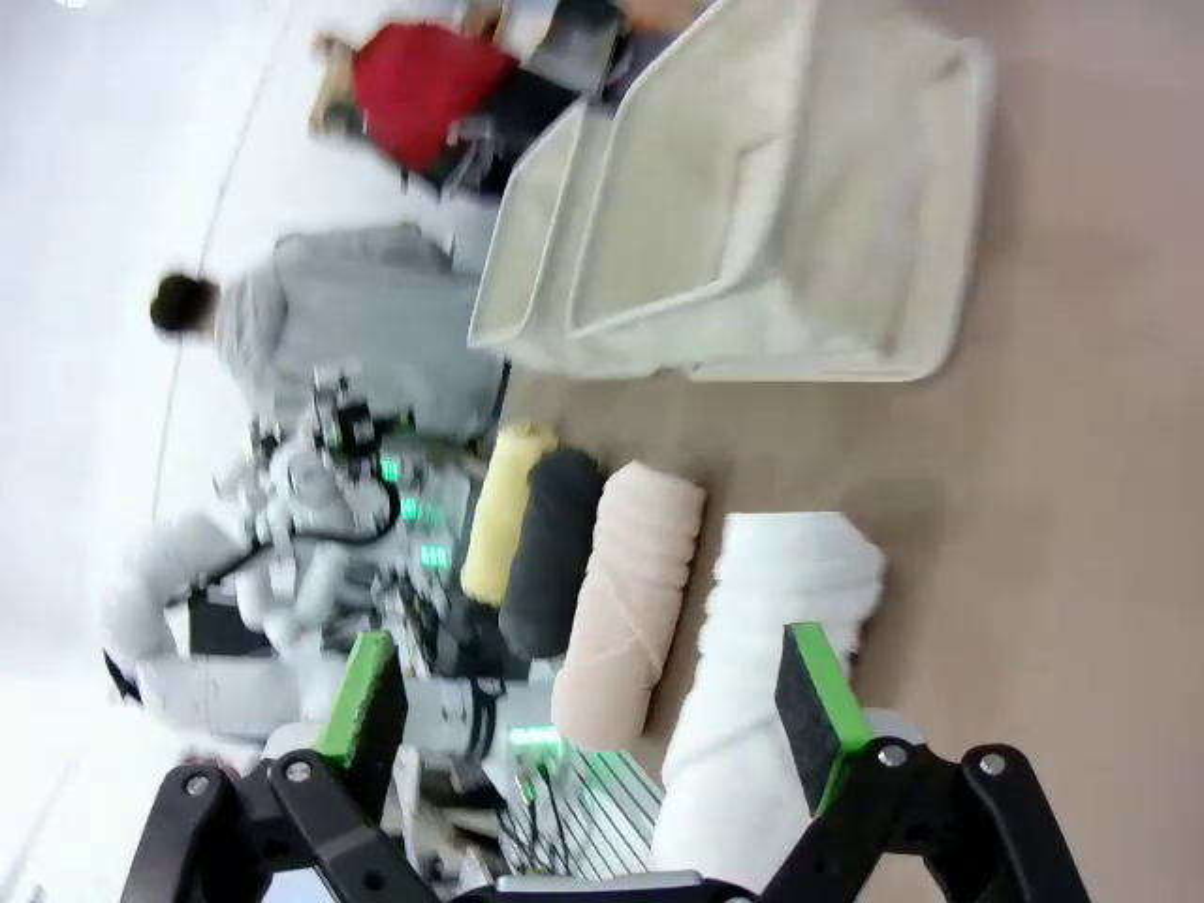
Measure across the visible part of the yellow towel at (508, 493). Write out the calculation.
Actual span: about 22.9 cm
Endpoints: (472, 598), (532, 425)
Apparent span = sqrt((532 - 472)^2 + (598 - 425)^2) = 183 px
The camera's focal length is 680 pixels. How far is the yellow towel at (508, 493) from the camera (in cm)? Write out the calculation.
Depth = focal length * actual span / apparent span = 680 * 22.9 / 183 = 85.1 cm
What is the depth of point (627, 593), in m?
0.487
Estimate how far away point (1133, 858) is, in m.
0.170
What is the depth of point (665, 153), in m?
0.529
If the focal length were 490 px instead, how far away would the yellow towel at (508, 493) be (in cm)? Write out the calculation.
Depth = focal length * actual span / apparent span = 490 * 22.9 / 183 = 61.3 cm
